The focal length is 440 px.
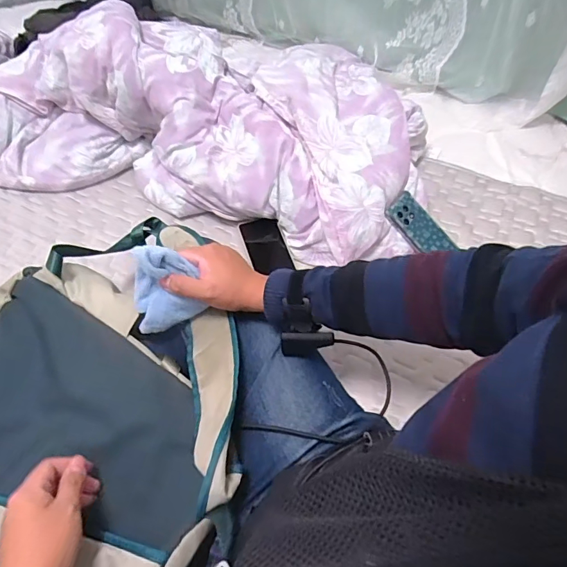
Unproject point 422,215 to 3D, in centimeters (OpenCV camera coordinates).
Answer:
(25.6, -12.7, 80.5)

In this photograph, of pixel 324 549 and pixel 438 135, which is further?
pixel 438 135

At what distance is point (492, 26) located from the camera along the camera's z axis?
98.2cm

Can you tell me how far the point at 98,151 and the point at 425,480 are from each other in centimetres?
92.2

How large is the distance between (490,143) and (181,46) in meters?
0.743

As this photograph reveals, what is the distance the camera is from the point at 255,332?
1.991ft

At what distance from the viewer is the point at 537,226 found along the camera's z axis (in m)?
0.866

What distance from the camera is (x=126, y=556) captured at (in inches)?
18.27

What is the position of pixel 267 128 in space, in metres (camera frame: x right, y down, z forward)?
(-0.029, -0.283, 0.782)

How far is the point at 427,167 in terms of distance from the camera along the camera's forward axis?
3.161ft

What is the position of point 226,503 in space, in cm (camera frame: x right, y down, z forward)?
(-5.9, 22.6, 46.9)

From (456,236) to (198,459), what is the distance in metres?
0.622

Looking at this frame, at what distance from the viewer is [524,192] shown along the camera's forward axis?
0.908 m

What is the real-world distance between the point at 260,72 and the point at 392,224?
0.411m

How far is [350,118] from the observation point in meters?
0.814

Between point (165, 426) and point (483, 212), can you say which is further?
point (483, 212)

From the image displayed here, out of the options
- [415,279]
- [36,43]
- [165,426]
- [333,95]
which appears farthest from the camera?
[36,43]

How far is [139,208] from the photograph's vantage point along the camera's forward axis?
91.1 cm

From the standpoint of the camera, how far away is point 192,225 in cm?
89.3

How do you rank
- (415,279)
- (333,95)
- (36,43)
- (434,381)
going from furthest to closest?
(36,43)
(333,95)
(434,381)
(415,279)

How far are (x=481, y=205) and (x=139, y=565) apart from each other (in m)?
0.836

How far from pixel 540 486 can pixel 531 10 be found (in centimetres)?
108.3
